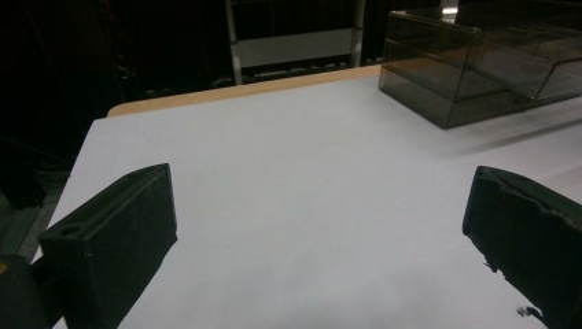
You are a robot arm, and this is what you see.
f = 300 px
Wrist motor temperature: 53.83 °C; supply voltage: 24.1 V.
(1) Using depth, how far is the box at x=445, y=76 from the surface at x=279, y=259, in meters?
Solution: 0.267 metres
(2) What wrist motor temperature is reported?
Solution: The reported wrist motor temperature is 53.83 °C.
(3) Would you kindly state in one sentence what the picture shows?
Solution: The picture shows a white work surface seen between two dark gripper fingers, with a translucent, dark-tinted box at the upper right.
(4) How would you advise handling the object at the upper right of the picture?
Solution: Gently, without squeezing it hard.
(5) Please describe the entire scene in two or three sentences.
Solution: Two dark gripper fingers, with ragged edges on the right one, extend over a largely empty white surface with a light wood-coloured edge. A smoky, see-through box stands at the upper right. The background is dark, with a pale frame-like structure visible beyond the far edge of the surface.
